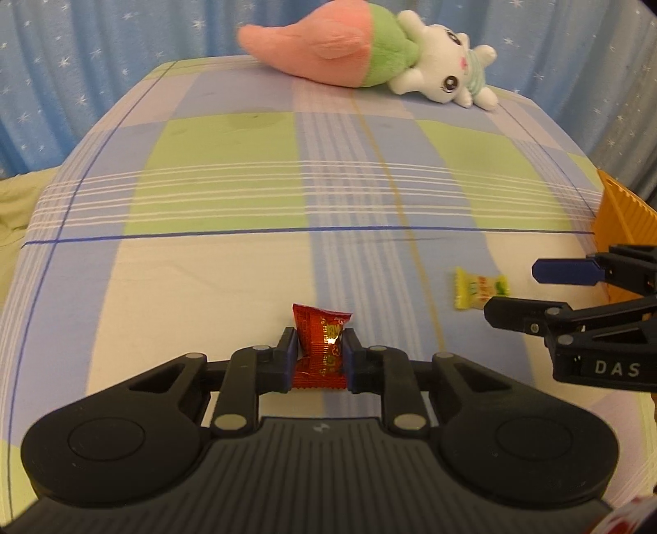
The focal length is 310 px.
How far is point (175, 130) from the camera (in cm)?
29.2
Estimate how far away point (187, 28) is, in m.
0.430
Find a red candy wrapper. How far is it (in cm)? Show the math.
Pixel: (318, 327)
Edges: (321, 387), (322, 309)
Span in the image = √((322 - 321)² + (387 - 309)²) = 78 px
Real span ≈ 4.1 cm
Distance = focal length × real span / span in the image = 310 × 4.1 / 78 = 16.3 cm
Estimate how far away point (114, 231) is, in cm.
20.8
